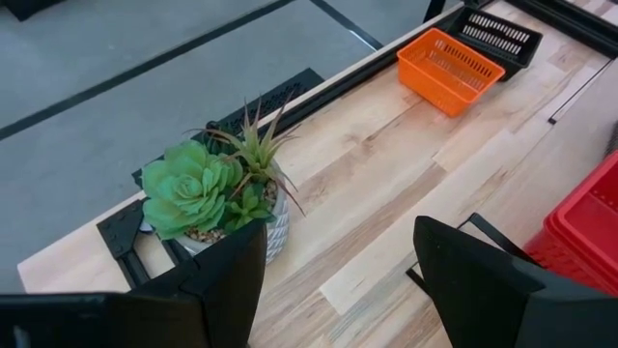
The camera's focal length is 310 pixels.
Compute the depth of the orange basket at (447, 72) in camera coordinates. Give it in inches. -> 22.9 in
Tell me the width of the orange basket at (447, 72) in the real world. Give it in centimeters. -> 15.4 cm
